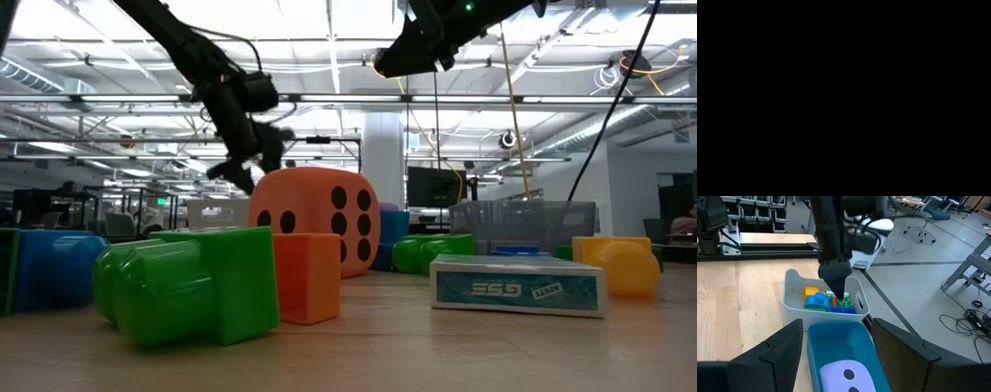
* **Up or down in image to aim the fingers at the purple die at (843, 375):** down
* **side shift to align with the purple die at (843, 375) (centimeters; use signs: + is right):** +2.6
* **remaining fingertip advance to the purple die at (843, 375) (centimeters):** 11.3
